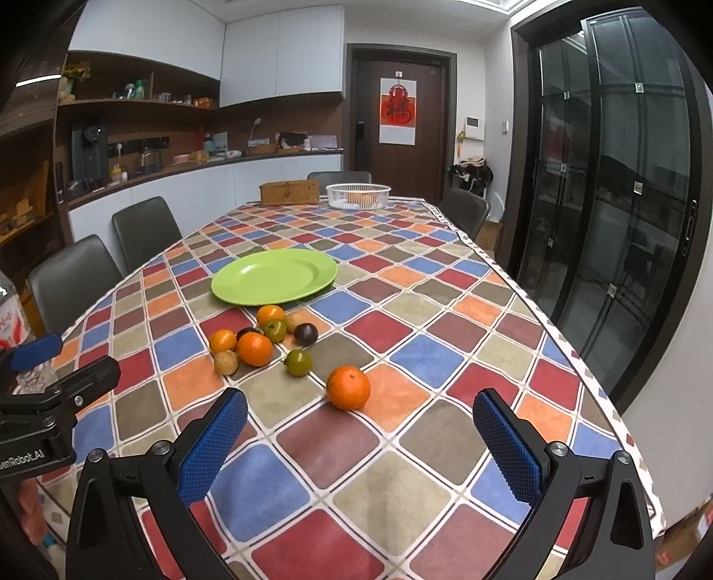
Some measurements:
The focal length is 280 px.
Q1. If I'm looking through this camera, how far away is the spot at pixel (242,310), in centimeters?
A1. 38.4

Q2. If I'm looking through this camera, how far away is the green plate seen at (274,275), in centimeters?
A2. 47.2

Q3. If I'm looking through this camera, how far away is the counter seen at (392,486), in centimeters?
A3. 17.8

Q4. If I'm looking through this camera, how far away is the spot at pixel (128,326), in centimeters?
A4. 33.7

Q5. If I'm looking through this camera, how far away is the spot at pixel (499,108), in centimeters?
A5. 157.0

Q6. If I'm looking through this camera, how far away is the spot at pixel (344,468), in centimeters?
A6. 19.1

